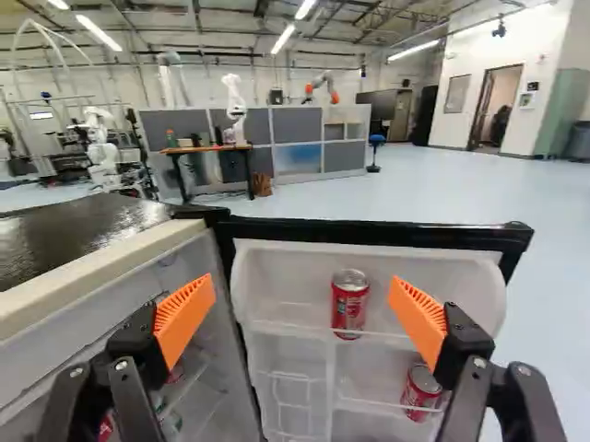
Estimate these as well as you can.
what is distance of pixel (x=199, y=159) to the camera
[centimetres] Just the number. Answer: 316.6
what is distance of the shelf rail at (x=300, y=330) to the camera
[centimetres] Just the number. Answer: 36.6
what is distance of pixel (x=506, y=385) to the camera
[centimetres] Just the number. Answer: 9.7
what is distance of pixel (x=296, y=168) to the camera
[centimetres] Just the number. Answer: 385.8
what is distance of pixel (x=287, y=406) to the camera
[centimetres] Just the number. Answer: 45.8
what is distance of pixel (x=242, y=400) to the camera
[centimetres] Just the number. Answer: 62.6
